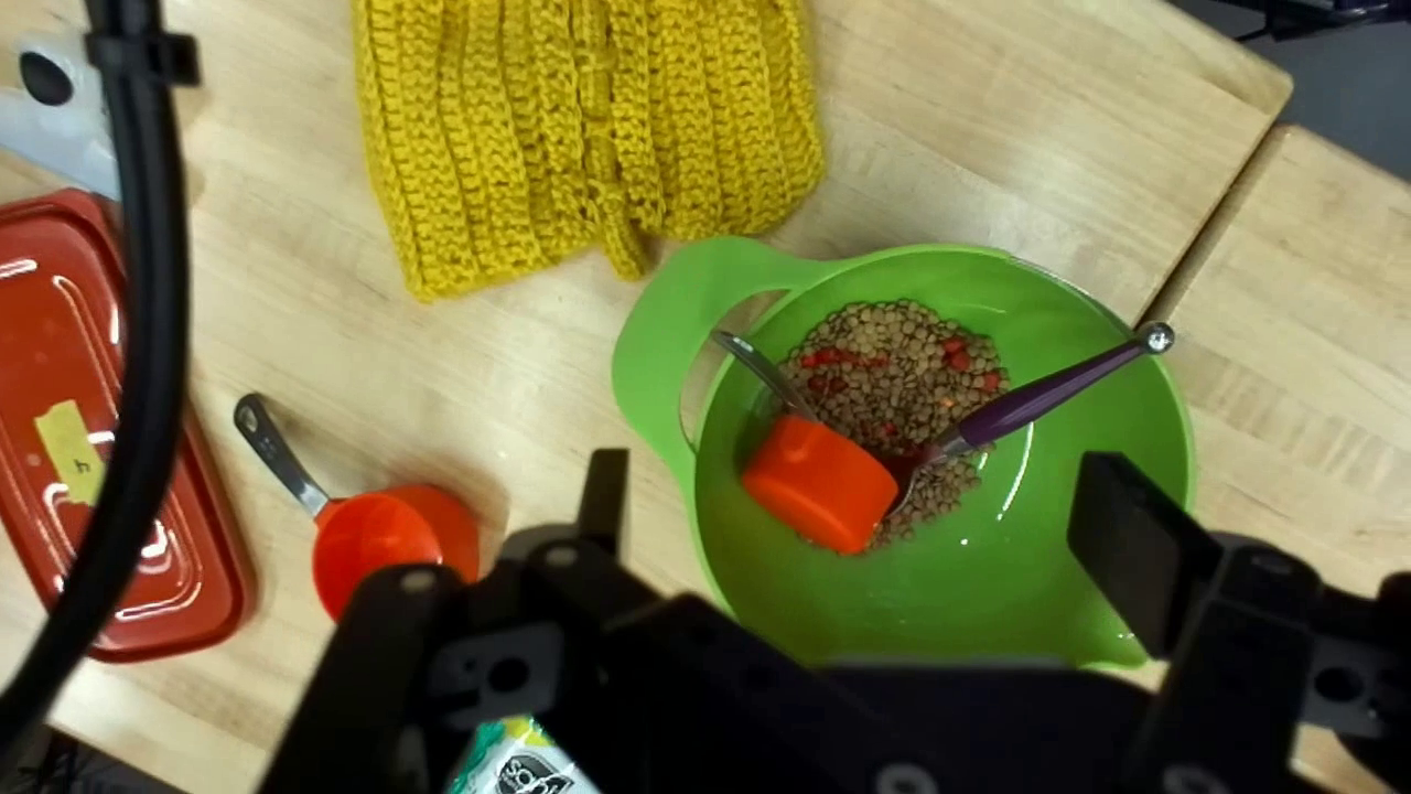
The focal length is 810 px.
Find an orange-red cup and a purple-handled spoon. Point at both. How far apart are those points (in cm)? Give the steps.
Orange-red cup: at (821, 484), depth ≈ 32.4 cm
Purple-handled spoon: at (1026, 401), depth ≈ 31.1 cm
Gap across the image ≈ 8.4 cm
Depth gap = 32.4 - 31.1 = 1.3 cm
Total distance = √(gap across the image² + depth gap²) = √(8.4² + 1.3²) = 8.5 cm
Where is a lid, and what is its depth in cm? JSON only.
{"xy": [51, 342], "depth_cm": 40.0}
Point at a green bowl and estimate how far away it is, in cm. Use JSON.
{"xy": [969, 594], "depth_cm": 37.4}
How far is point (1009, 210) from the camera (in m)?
0.367
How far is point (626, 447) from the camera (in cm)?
40.4
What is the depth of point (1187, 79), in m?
0.351
